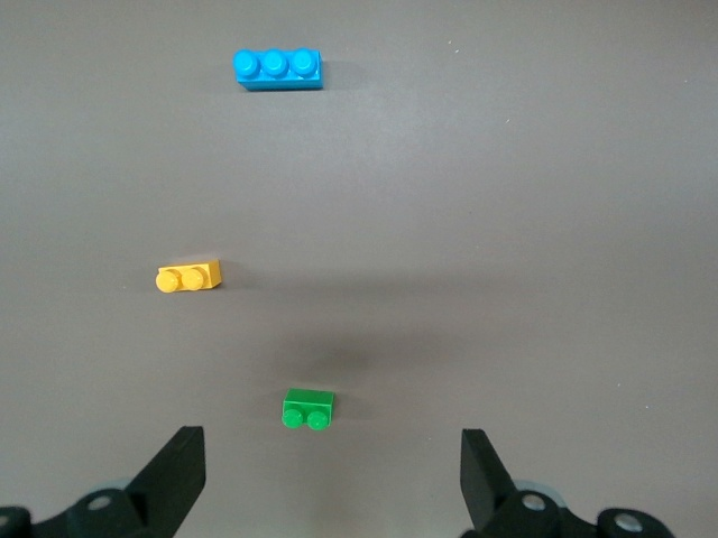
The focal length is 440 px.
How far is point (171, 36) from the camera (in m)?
0.514
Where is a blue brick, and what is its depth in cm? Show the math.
Location: (263, 70)
Edges: (235, 70), (321, 68)
Size in pixels = √((321 - 235)² + (70 - 68)²) = 86 px
Real size ≈ 9.5 cm
Depth = focal length × real size / size in pixels = 440 × 9.5 / 86 = 48.6 cm
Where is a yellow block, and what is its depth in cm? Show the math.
Location: (200, 275)
Edges: (156, 282), (220, 272)
Size in pixels = √((220 - 156)² + (282 - 272)²) = 65 px
Real size ≈ 7.5 cm
Depth = focal length × real size / size in pixels = 440 × 7.5 / 65 = 50.8 cm
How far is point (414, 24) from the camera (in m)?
0.509
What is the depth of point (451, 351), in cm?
58.5
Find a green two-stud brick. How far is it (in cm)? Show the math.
Location: (305, 406)
Edges: (282, 407), (330, 411)
Size in pixels = √((330 - 282)² + (411 - 407)²) = 48 px
Real size ≈ 6.2 cm
Depth = focal length × real size / size in pixels = 440 × 6.2 / 48 = 56.8 cm
